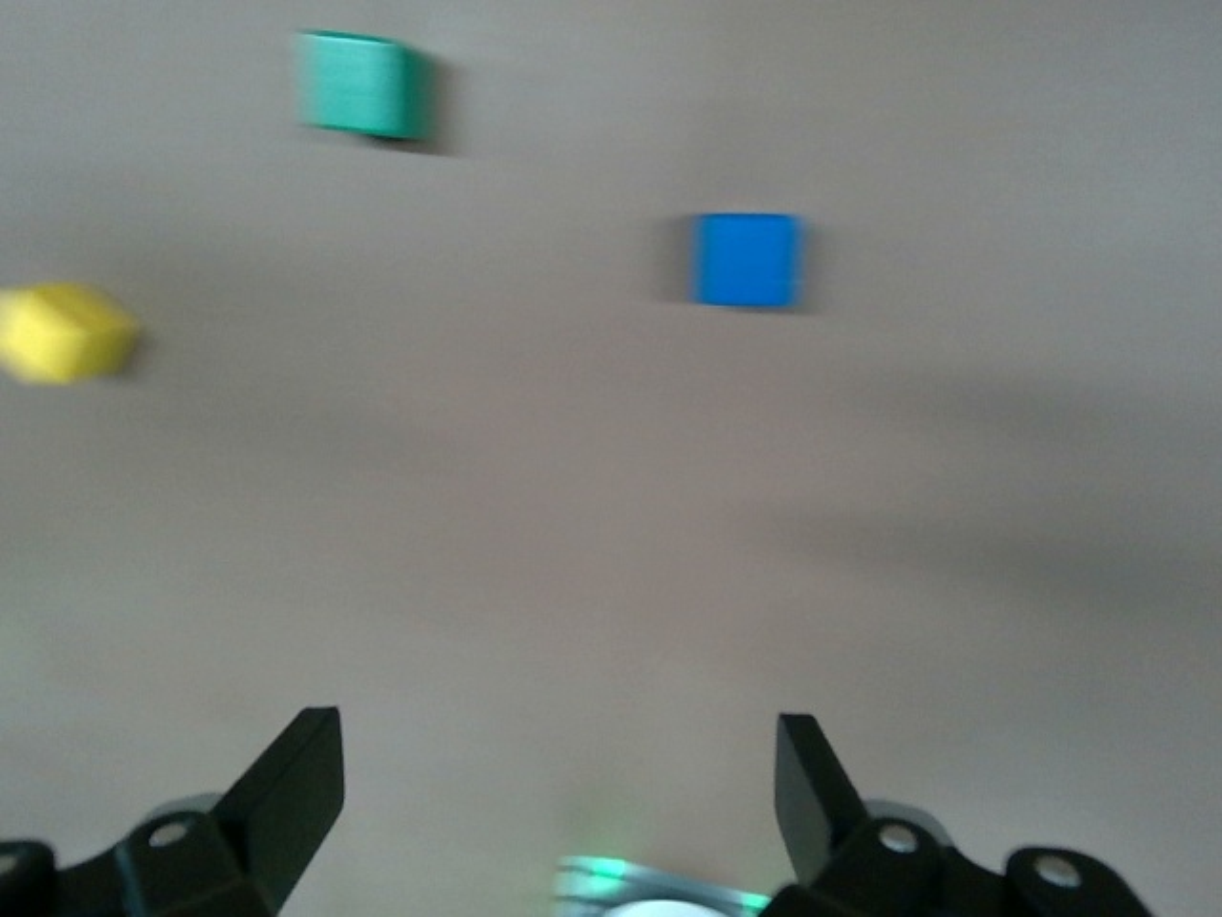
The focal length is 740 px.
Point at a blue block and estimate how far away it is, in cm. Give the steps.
Location: (749, 253)
Edges: (695, 260), (799, 260)
Apparent size = 799 - 695 = 104 px
Physical size ≈ 5.7 cm
Depth = focal length * physical size / apparent size = 740 * 5.7 / 104 = 40.6 cm
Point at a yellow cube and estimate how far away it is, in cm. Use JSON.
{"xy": [65, 333], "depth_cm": 49.1}
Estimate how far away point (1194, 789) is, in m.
0.535
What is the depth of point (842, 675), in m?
0.550
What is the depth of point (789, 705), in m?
0.567
